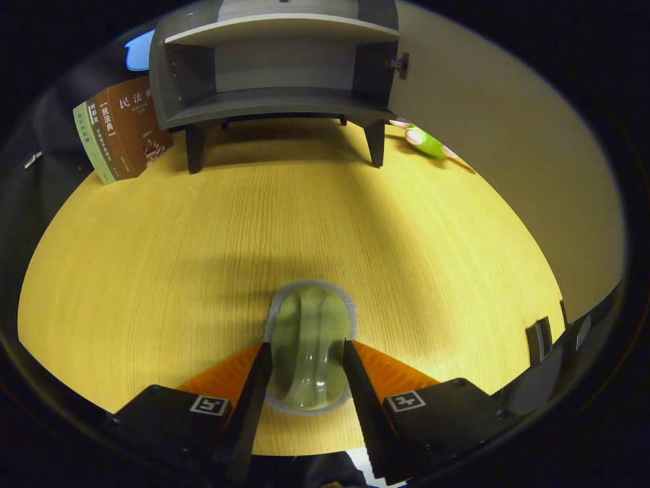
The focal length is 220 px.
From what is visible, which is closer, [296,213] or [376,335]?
[376,335]

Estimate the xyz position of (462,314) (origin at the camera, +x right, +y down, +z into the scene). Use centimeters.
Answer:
(15.1, 8.5, 19.7)

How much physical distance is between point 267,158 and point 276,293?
28.8 cm

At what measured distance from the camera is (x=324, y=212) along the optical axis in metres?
0.28

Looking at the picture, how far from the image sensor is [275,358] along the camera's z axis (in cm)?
13.1

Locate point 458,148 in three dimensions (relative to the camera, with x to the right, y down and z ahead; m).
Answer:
(0.131, -0.105, 0.167)

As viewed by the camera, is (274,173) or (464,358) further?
(274,173)

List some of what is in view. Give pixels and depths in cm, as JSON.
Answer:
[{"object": "wooden table", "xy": [152, 271], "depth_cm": 19.2}]

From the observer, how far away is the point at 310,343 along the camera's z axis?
130mm

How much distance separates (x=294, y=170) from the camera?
1.102 feet

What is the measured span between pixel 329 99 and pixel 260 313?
1.202ft

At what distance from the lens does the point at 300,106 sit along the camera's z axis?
250mm

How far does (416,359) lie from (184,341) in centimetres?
21.2

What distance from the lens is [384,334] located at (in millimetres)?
180

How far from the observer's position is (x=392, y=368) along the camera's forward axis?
3.91 inches

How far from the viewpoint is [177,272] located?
0.20 metres

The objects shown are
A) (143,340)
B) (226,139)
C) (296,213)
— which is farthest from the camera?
(226,139)

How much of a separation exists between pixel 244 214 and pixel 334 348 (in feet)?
0.67
